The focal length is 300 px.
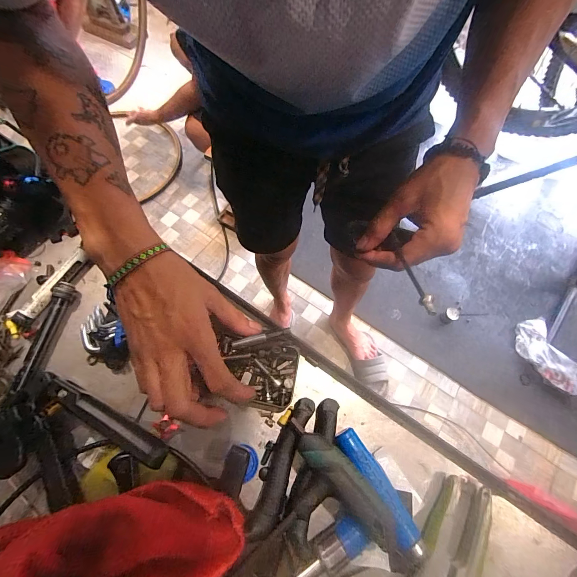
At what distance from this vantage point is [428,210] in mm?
282

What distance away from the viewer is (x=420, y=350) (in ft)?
4.112

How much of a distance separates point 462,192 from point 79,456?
428 millimetres

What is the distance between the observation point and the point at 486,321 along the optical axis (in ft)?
4.341

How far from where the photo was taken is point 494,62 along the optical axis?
0.274 metres

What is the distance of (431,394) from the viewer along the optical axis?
1.198m

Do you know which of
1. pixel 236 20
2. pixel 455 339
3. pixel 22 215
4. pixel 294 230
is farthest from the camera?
pixel 455 339

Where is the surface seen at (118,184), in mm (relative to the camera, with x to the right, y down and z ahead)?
(-151, -93, 265)

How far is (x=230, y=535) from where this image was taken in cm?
22.2

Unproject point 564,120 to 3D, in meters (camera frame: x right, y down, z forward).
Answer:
(0.652, -0.397, 0.703)

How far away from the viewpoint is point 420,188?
0.285 metres

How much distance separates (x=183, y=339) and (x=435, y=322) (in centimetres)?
130.1

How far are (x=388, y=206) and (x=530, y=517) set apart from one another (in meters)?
0.313

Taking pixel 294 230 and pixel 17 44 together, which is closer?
pixel 17 44

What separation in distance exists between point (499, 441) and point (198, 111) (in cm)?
177.8

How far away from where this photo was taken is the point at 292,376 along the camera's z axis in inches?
11.58

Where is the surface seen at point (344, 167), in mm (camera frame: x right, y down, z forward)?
(85, -185, 456)

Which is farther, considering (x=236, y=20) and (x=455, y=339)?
(x=455, y=339)

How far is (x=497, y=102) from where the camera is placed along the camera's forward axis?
276 millimetres

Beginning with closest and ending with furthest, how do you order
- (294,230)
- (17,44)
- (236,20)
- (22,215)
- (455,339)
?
(236,20) < (17,44) < (22,215) < (294,230) < (455,339)

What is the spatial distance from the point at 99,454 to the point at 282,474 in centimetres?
16.4

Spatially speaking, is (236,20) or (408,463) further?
(408,463)

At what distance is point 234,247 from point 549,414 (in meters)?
1.496
